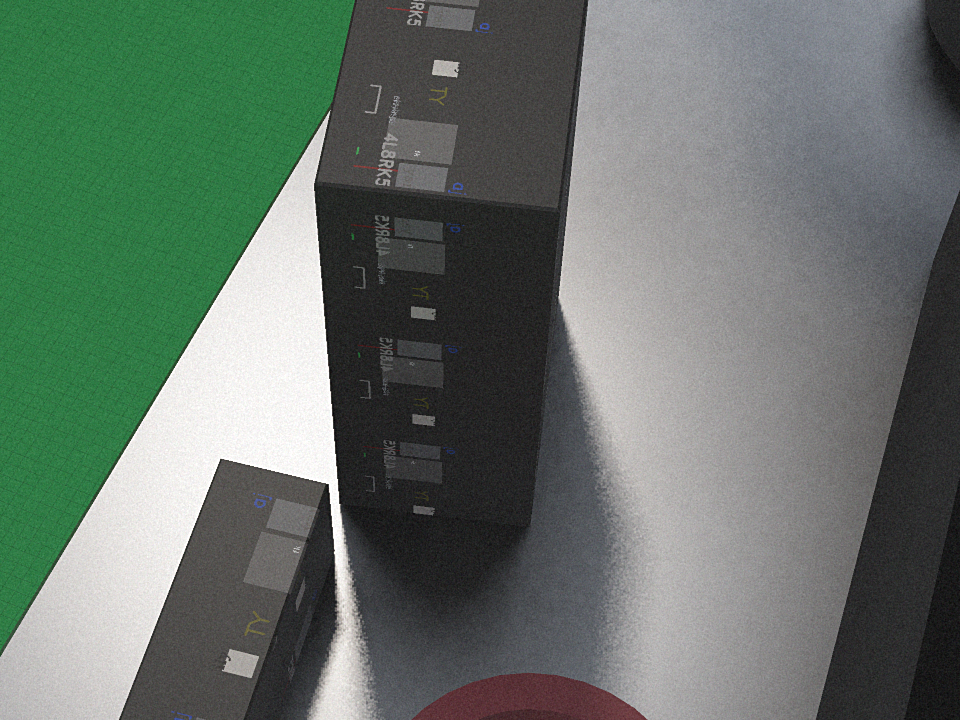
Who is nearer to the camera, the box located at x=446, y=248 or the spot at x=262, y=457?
the box located at x=446, y=248
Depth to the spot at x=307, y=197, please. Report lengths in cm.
about 70.8 cm
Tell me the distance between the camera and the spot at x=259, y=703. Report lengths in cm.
about 55.6 cm
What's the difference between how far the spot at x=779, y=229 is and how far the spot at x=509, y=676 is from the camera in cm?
about 12.9 cm
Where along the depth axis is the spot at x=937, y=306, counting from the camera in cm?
about 59.9 cm
